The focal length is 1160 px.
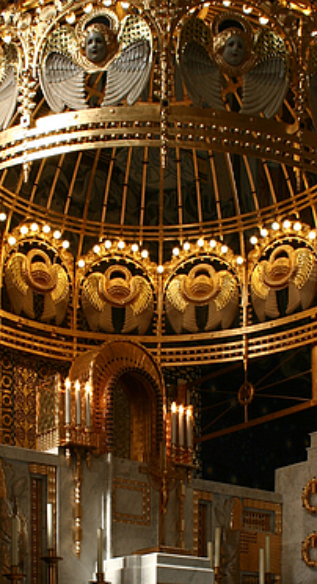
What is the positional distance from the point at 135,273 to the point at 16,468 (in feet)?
9.39

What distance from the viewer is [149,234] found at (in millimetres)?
11175

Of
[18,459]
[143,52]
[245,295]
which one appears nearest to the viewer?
[143,52]

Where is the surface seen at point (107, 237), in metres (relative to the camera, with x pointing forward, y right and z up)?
(11.21, -0.49, 0.52)

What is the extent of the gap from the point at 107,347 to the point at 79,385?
0.42 m

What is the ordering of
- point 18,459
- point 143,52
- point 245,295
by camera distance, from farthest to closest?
point 245,295 → point 18,459 → point 143,52

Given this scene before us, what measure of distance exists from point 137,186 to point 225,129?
15.8 feet

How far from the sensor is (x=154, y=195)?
41.3 feet

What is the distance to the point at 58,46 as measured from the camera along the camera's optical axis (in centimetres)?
748

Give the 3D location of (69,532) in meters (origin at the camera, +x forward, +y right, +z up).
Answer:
(9.23, -0.71, -1.93)

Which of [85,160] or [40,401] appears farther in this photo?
[85,160]

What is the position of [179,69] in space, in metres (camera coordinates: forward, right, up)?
(7.44, 0.13, 1.40)

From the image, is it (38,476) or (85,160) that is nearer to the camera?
(38,476)

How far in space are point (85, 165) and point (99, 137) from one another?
451 cm

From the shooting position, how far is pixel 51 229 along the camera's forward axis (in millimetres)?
10533

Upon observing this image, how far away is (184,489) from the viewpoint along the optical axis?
33.0ft

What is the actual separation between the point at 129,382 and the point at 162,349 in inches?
35.3

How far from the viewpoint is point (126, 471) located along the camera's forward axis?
381 inches

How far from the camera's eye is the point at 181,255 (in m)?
11.1

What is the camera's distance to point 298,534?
35.1ft

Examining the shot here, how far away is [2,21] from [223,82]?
1505 millimetres

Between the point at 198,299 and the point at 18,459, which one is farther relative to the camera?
the point at 198,299

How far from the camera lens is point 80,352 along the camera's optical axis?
1063 centimetres
